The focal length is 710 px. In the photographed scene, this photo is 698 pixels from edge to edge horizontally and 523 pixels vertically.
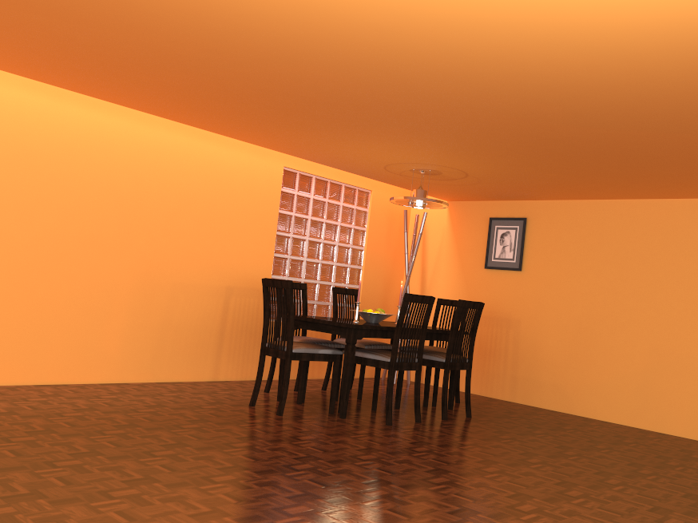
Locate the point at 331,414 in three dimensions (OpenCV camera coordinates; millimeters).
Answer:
(-107, 953, 4384)

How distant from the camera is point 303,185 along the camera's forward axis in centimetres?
588

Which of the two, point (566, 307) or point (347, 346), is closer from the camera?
point (347, 346)

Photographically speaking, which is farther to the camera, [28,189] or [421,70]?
[28,189]

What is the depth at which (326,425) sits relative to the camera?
4000mm

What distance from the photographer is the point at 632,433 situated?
4947 millimetres

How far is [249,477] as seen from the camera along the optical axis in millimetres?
2779

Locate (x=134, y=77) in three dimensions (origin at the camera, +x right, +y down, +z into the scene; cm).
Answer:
(-107, -92, 355)

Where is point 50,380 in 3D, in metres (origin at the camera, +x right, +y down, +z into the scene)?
(-1.85, 0.74, 4.38)

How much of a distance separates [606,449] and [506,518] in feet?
6.24

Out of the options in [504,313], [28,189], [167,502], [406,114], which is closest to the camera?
[167,502]

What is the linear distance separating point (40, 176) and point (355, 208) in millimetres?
2826

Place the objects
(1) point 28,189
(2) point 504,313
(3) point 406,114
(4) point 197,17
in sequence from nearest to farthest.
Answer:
(4) point 197,17 < (3) point 406,114 < (1) point 28,189 < (2) point 504,313

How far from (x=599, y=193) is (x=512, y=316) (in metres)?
1.29

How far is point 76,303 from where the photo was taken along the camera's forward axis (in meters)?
4.48

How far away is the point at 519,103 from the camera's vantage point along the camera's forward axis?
326cm

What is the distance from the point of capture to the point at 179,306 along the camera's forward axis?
5.04 m

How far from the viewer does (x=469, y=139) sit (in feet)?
13.4

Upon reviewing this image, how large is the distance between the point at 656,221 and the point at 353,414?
2.73 m

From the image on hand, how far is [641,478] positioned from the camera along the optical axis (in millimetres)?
3506

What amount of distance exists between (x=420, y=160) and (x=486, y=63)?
2.04 meters

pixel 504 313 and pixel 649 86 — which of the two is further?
pixel 504 313

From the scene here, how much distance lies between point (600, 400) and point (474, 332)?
4.39 feet
